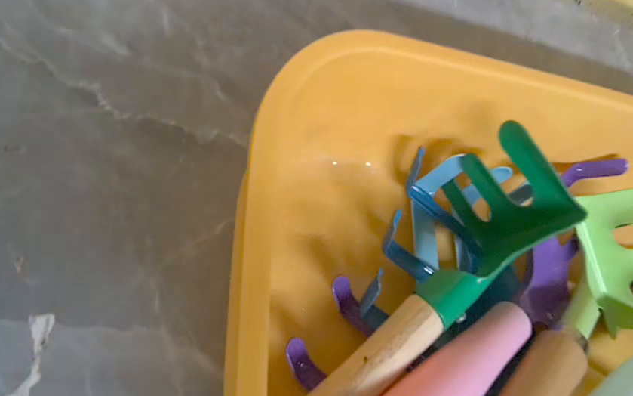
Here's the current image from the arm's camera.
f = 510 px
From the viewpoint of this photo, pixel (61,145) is 19.1 centimetres away.
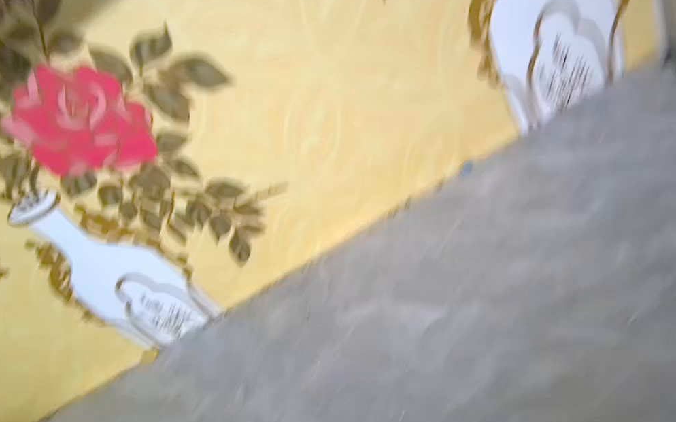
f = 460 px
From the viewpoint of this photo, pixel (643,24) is 42.6 centimetres away.
